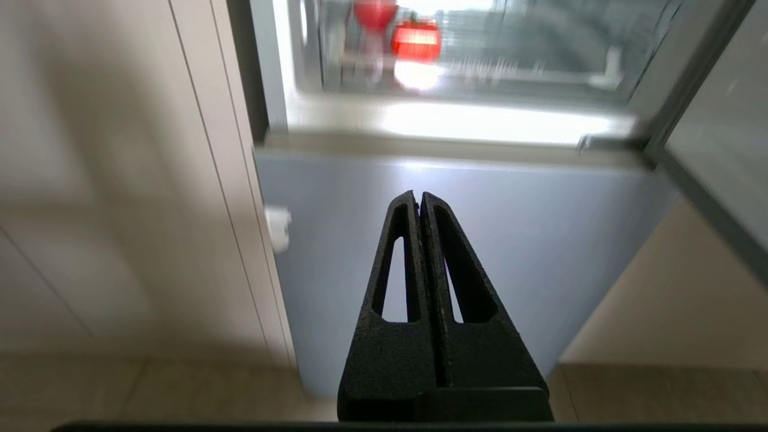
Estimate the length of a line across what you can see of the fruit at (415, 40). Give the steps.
True size ≈ 7.3 cm
Opposite edges: (391, 40), (441, 42)
Size in pixels = √((441 - 391)² + (42 - 40)²) = 50 px
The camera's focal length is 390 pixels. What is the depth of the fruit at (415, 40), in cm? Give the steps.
Depth = focal length · true size / size in pixels = 390 · 7.3 / 50 = 56.9 cm
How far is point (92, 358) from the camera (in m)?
1.07
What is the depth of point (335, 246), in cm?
63.9
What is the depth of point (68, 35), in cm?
50.7
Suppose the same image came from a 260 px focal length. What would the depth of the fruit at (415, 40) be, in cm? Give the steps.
Depth = focal length · true size / size in pixels = 260 · 7.3 / 50 = 38.0 cm
